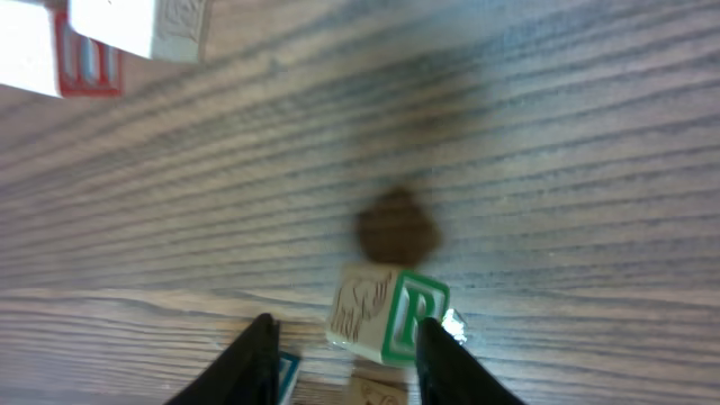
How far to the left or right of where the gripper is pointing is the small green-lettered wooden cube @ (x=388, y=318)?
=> 1.0 cm to the right
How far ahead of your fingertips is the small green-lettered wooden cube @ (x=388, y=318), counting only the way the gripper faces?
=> 2.2 cm
